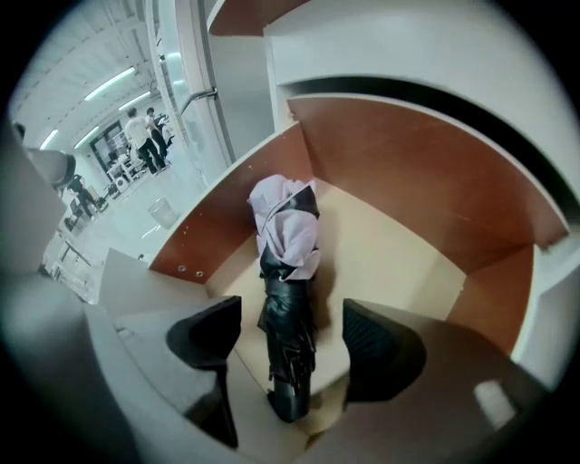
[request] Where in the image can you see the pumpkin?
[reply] pumpkin not found
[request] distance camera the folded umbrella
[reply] 4.1 in
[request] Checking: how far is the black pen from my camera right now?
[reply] not in frame
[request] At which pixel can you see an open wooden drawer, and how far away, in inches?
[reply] column 409, row 172, 3.7 in
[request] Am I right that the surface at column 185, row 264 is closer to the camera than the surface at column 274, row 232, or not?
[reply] no
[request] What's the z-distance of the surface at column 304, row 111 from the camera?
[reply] 4.9 in
